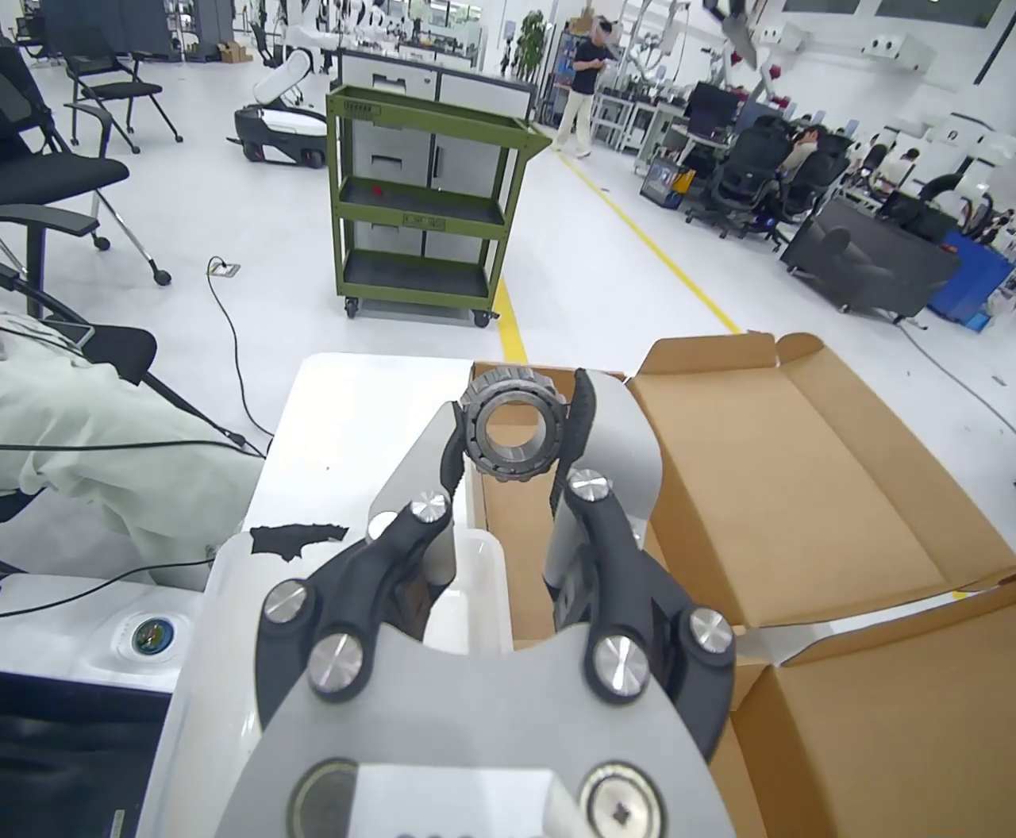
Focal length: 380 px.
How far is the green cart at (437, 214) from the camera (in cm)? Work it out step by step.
Actual size ≈ 66.2 cm
Endpoints: (331, 199), (510, 225)
Size in the image = sqrt((510 - 331)^2 + (225 - 199)^2) = 181 px
Depth = focal length * actual size / size in the image = 380 * 66.2 / 181 = 139.0 cm
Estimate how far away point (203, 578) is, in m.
0.61
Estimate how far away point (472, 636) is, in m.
0.32
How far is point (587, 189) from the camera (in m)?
3.65
